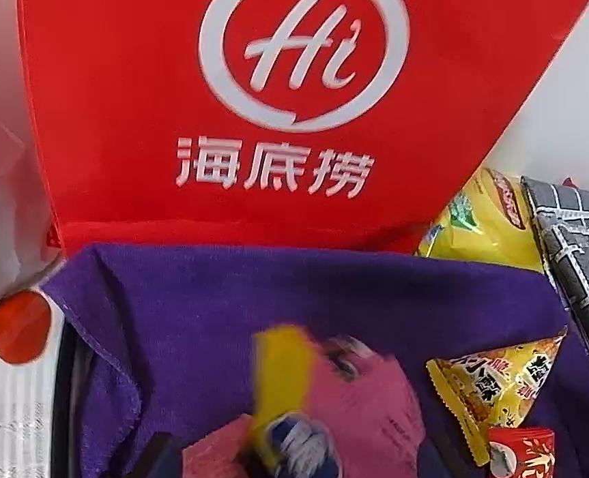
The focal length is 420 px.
Q: I'd like to know which is nearer the camera: pixel x=134, y=30 or pixel x=519, y=337.
A: pixel x=134, y=30
Q: I need to know: is pixel x=401, y=192 nearer the camera than pixel x=189, y=22 is? Write 1 for yes and 0 for no.
A: 0
Q: So how far is pixel x=189, y=22 from pixel x=401, y=192? Report lengths in millimetres. Number only.
A: 141
Q: What's the distance to pixel x=221, y=104 from the camera position? Report lengths in millimetres. Number only.
A: 172
Q: Guess how far pixel x=395, y=92 is from the lens. Report lengths in millimetres. Number only.
A: 178
Q: Distance from camera to pixel x=420, y=117: does it exceed 100 millimeters? Write 1 for yes and 0 for no.
A: 1
